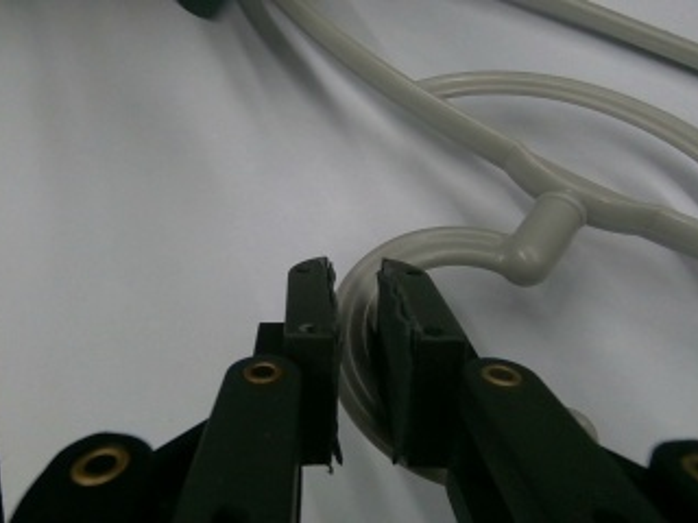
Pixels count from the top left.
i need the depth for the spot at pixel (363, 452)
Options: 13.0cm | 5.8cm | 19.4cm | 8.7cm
13.0cm

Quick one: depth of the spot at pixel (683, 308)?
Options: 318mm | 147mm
147mm

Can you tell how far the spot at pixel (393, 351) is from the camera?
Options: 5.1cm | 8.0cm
8.0cm

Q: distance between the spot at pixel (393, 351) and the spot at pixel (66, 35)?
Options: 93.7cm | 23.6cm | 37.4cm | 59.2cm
23.6cm

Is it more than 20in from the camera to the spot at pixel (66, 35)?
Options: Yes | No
No

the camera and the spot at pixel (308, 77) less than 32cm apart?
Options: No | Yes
Yes

